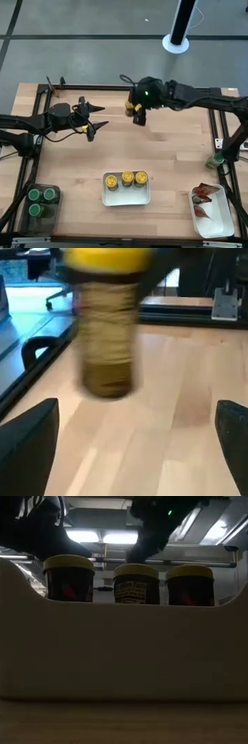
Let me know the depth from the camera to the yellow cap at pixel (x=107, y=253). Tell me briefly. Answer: Approximately 161 millimetres.
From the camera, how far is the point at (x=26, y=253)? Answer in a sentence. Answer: I'd estimate 1956 millimetres.
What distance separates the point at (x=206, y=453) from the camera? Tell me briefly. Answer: 361 millimetres.
